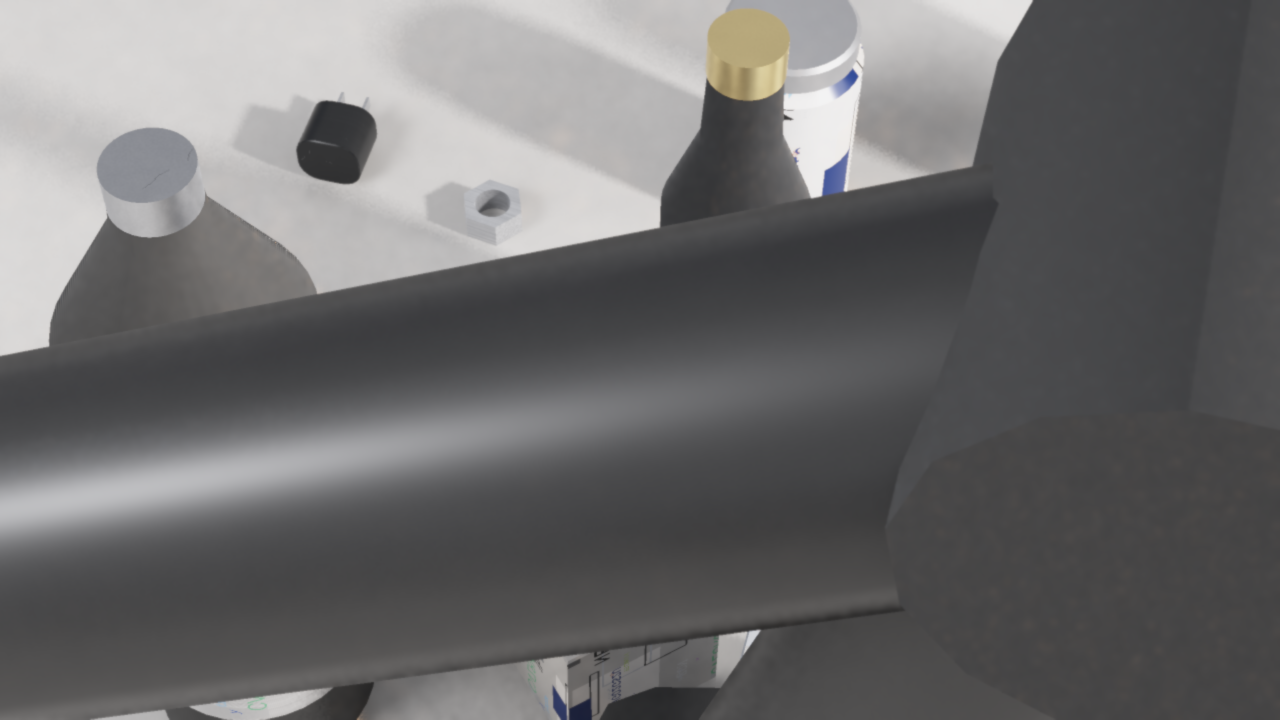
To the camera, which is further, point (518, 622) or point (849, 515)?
point (518, 622)

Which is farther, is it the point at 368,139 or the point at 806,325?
the point at 368,139

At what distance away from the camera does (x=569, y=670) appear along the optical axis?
864 mm

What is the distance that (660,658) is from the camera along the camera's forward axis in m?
0.90

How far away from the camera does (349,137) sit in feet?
3.52

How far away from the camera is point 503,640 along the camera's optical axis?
457 millimetres

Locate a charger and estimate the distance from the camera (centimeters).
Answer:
[337,141], 107.1 centimeters

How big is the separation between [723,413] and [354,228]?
2.218 feet

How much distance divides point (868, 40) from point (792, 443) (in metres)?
0.76

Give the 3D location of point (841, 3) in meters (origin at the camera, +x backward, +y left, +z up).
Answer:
(-1.011, -0.088, 0.157)

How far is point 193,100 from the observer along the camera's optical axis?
1.12 m

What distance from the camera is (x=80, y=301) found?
0.72m

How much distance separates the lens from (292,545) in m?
0.45

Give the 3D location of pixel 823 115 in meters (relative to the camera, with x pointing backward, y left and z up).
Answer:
(-1.008, -0.080, 0.107)

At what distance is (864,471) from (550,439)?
2.36 inches

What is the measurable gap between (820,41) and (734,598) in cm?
59.2

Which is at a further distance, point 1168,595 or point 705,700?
point 705,700

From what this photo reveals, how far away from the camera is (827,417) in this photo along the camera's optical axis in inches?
16.31
